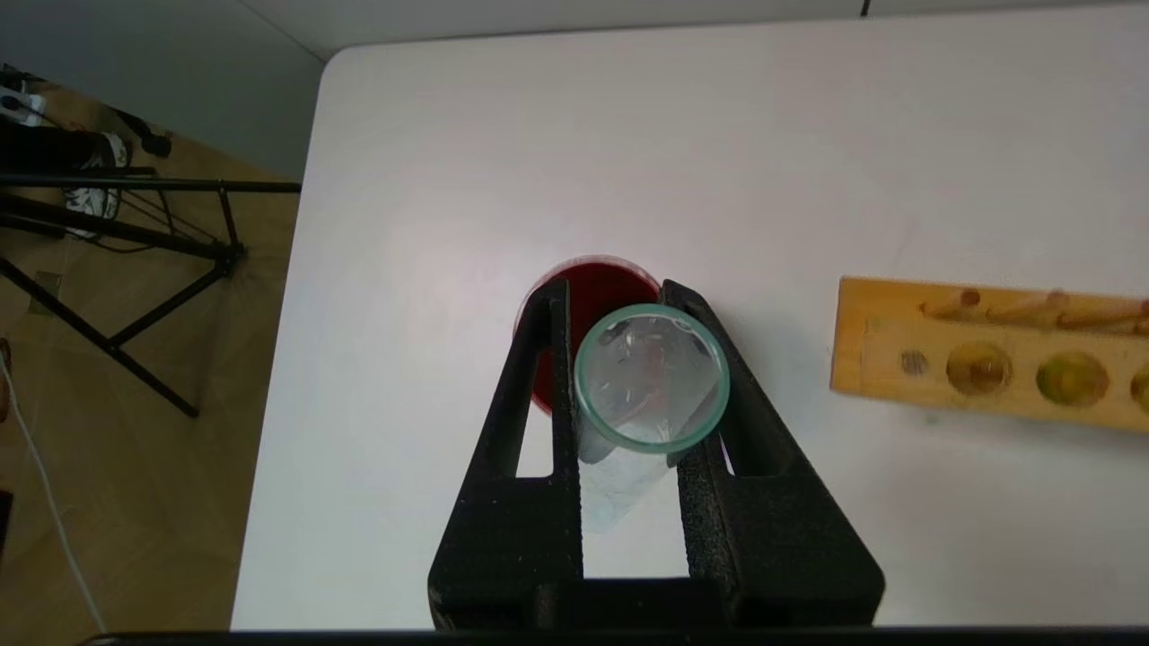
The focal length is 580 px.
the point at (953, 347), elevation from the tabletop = 0.090 metres
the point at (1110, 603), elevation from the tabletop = 0.000 metres
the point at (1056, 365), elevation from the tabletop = 0.085 metres
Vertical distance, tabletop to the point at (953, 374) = 0.086 metres
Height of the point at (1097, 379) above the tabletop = 0.084 metres
